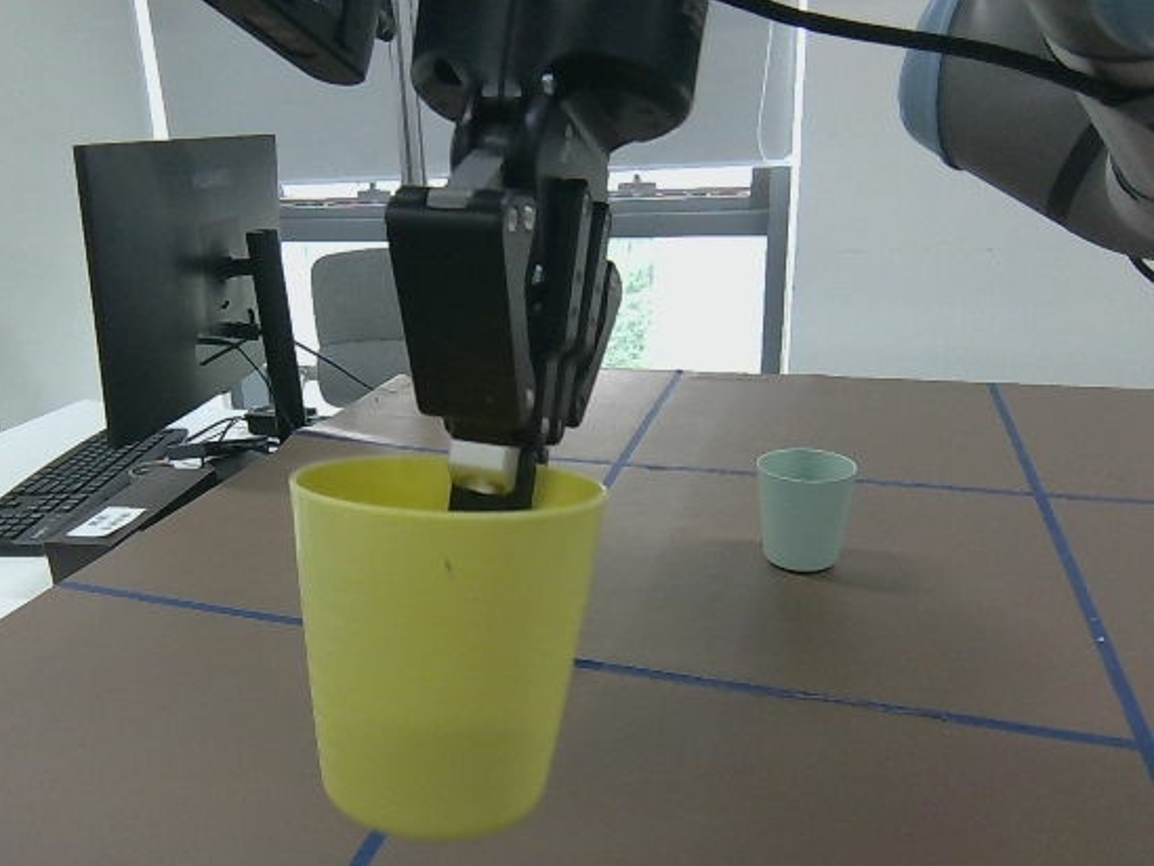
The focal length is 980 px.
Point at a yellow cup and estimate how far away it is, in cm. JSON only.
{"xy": [442, 614], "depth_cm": 23.9}
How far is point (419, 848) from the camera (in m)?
0.52
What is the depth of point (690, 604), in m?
0.75
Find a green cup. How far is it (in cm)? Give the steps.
Pixel: (806, 484)
Opposite edges: (807, 448), (807, 572)
Size in the image = 572 - 448 = 124 px
Actual size ~ 10.6 cm
Depth = focal length * actual size / size in the image = 980 * 10.6 / 124 = 83.8 cm
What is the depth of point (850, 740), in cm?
58.8
